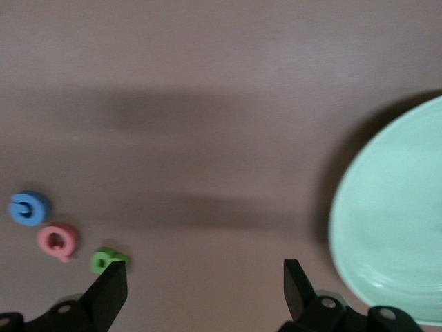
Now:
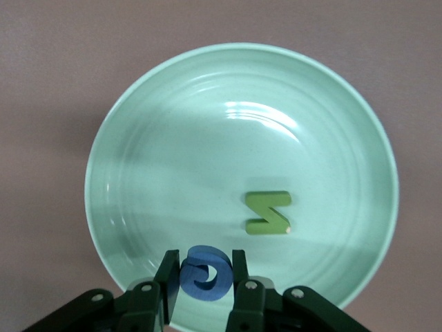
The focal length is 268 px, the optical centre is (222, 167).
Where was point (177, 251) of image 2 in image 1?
on the gripper
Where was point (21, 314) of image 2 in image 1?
[241, 313]
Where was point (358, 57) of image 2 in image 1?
out of view
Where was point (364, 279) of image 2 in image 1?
out of view
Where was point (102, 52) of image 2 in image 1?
[330, 97]
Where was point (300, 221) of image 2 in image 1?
out of view
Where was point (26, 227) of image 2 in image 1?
[250, 247]
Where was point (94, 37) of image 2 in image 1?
[324, 84]
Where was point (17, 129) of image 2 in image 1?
[249, 168]
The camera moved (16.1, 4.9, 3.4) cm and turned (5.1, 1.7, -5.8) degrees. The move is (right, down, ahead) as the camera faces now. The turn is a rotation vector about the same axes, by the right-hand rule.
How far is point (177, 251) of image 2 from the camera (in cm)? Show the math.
Match in image 1: it moves with the camera, so can't triangulate
Estimated depth ≈ 15.5 cm
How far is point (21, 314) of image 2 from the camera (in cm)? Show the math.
Match in image 1: (241, 313)
Lens distortion: small
With the camera's turn undone = (241, 313) rotated by (-5.1, -1.7, 5.8) degrees = (217, 346)
Disparity in x = 217 - 21 = 196 px
Pixels from centre = 217 - 222 = -5 px
Depth = (focal length * move right - pixels from centre * move ahead) / disparity = (268 * 16.1 - (-5) * 3.4) / 196 = (4314.8 - (-17)) / 196 = 4331.8 / 196 = 22.1 cm
